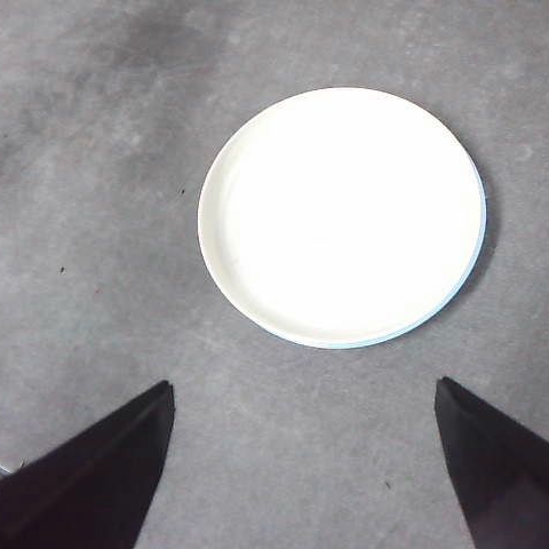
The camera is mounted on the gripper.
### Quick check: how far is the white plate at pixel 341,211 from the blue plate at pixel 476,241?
4.1 inches

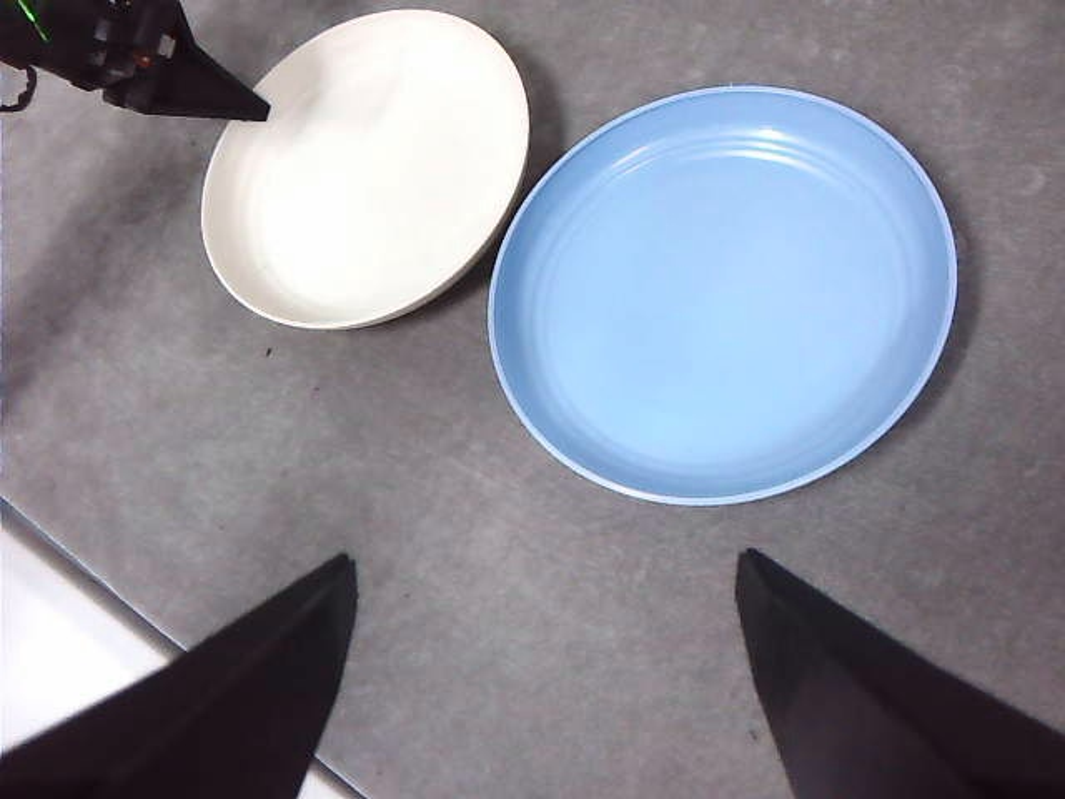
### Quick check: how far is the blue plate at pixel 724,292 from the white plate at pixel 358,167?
9.1 inches

